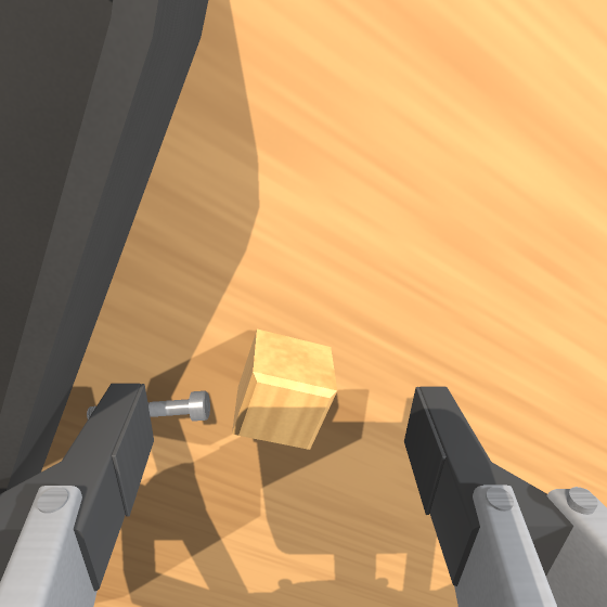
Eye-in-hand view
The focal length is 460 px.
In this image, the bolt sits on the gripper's left.
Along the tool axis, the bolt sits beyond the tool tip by 6 millimetres.
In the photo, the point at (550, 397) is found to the right of the gripper.
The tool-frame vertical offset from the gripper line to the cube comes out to 14 millimetres up.
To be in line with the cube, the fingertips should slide 1 millimetre right.
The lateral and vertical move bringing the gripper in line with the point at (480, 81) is 39 millimetres right and 73 millimetres up.
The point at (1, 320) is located 69 millimetres from the end effector's fingertips.
